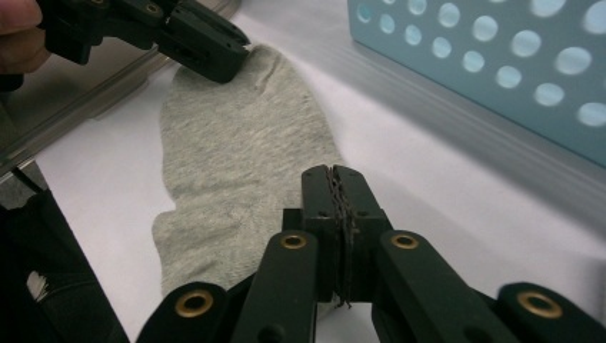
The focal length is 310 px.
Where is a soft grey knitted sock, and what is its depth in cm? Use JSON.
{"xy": [246, 136], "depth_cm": 14.7}
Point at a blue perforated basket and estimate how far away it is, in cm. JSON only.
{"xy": [512, 52], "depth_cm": 11.2}
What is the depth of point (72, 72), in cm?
20.5
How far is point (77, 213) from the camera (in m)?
0.149
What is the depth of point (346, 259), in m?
0.074
